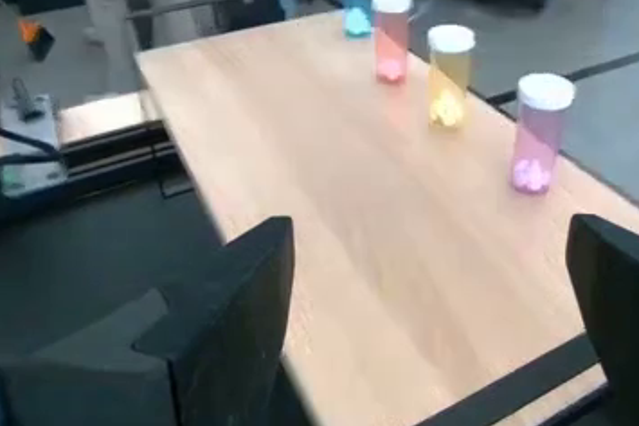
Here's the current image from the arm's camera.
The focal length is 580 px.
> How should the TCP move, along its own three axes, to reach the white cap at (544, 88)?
right: 3.0 inches; down: 0.9 inches; forward: 7.3 inches
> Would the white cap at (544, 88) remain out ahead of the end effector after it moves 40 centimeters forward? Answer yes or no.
no
